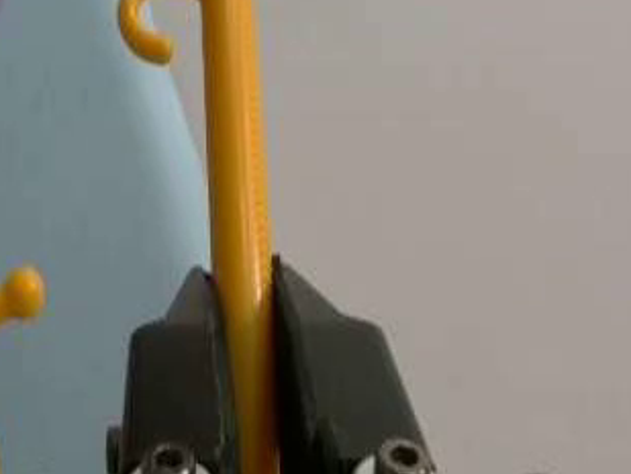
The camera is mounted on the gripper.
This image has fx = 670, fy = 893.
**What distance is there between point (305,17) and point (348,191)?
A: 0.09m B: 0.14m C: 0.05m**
B

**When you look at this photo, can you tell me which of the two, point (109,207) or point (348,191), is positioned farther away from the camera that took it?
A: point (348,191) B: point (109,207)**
A

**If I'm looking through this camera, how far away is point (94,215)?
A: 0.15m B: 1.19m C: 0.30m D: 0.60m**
D

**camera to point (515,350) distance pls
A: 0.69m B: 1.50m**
A

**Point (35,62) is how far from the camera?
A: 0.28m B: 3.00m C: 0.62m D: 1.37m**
C

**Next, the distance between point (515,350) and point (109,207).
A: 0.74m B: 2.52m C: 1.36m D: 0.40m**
D

